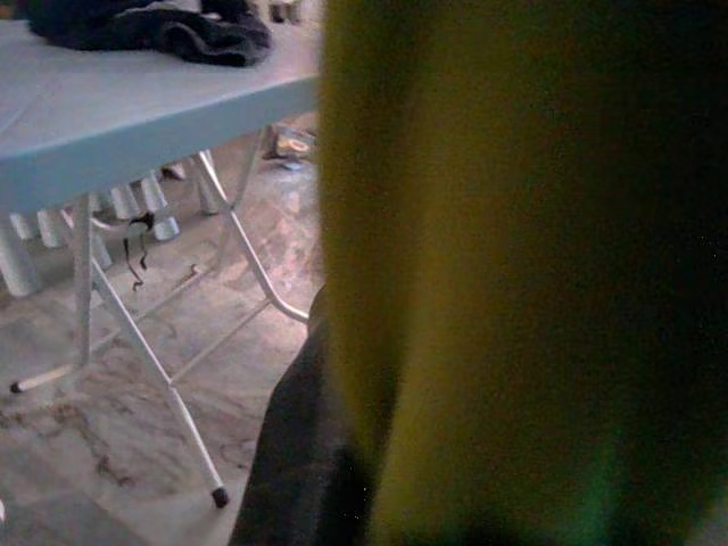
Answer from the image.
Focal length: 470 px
[request] Need to know if the spot at 676,115 is further from the camera than the spot at 29,157.
[reply] No.
[request] Need depth of the spot at 73,134 from the camera. Roughly is fine. Reply in plain English.
[reply] The camera sees the spot at 73,134 at a depth of 36 centimeters.
[request] For the spot at 132,512 and the spot at 51,196, how much farther from the camera is the first? Roughly is fine. Reply in plain English.
[reply] The spot at 132,512 is more remote from the camera than the spot at 51,196 by 48 centimeters.
[request] Measure how far the spot at 170,65 and the spot at 32,473 are from each other. Roughly is fine. Reply in plain English.
[reply] Taking depth into account, the spot at 170,65 and the spot at 32,473 are 81 centimeters apart.
